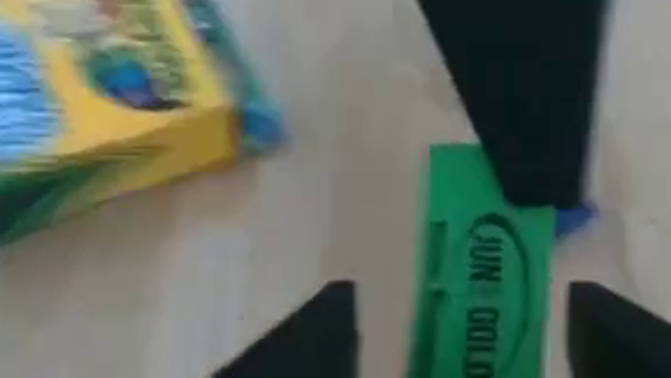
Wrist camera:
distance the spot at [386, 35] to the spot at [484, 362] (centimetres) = 20
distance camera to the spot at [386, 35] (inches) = 11
